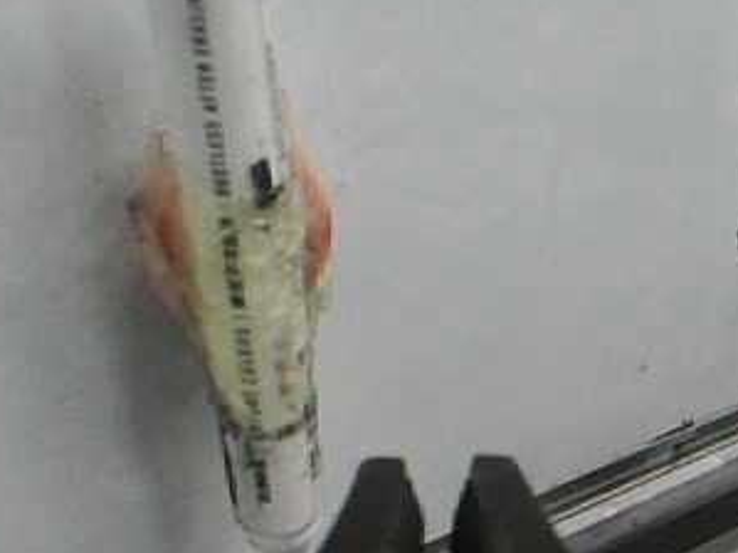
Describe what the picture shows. A white marker with black lettering, wrapped in yellowish, clear material with reddish patches on both sides, is seen against a plain pale surface, with two dark gripper fingertips at the bottom and a metallic rail at the lower right.
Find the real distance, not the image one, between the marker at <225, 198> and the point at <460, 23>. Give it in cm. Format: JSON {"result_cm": 5.4}
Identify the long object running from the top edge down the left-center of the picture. It is a white marker with black printed text along its barrel.
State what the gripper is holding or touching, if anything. The gripper does not appear to be holding anything, as the gap between its two dark fingertips looks empty.
